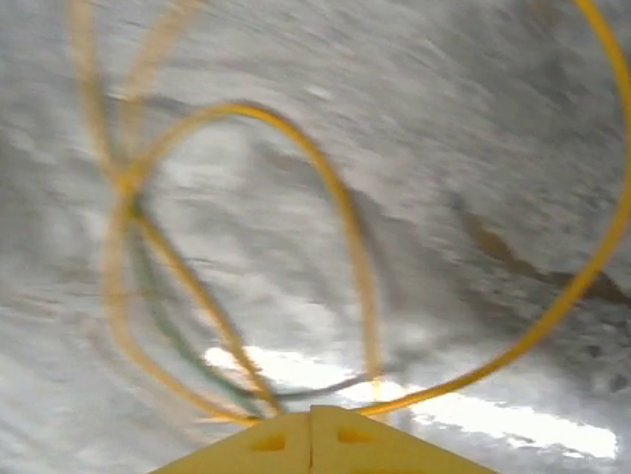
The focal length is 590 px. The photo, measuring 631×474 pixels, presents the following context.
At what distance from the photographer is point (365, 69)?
108 millimetres

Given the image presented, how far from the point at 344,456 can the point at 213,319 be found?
0.07 m

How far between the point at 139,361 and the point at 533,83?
11.2 centimetres

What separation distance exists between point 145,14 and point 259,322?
2.82 inches

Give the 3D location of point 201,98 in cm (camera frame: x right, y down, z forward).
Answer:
(-2.4, -2.9, 12.3)

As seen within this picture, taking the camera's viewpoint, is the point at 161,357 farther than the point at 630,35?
Yes

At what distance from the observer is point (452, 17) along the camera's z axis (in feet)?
0.33

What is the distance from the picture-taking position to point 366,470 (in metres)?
0.07

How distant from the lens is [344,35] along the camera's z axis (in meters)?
0.11

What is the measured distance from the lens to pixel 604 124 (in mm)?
94

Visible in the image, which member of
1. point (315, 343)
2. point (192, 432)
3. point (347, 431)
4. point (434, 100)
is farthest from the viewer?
point (192, 432)

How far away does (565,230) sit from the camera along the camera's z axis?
0.10 metres

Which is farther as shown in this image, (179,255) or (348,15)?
(179,255)

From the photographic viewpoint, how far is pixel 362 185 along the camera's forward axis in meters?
0.11

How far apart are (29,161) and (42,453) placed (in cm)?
8.9

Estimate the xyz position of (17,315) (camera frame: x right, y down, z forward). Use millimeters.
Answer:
(-85, 22, 165)

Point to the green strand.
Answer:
(187, 351)

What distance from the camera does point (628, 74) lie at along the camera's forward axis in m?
0.09
